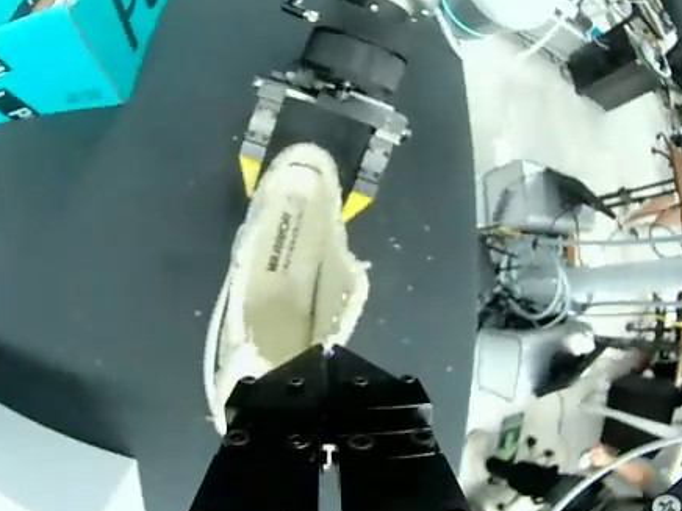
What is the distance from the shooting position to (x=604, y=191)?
1.60m

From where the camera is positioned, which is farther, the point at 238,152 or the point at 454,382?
the point at 454,382

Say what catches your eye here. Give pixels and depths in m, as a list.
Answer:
- shoe [287, 271]: 0.283 m

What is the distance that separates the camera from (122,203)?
0.26 meters

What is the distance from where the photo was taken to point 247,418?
0.07 meters

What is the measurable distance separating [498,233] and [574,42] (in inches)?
56.92

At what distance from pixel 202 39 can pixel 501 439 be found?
1.70m

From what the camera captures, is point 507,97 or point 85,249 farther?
point 507,97

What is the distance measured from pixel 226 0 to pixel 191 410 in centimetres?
46.1

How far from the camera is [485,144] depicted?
4.254ft

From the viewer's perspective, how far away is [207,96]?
289 mm

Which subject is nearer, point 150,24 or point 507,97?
point 150,24

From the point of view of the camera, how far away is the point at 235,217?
29.2 centimetres

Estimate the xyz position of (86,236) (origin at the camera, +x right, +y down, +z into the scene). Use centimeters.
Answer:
(-24.3, -1.3, 24.9)

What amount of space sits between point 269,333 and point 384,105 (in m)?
0.21

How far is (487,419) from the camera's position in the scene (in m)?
1.21

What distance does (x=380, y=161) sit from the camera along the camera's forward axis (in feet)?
0.91

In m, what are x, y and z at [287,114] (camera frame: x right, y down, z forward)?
(-0.054, -0.142, 0.310)
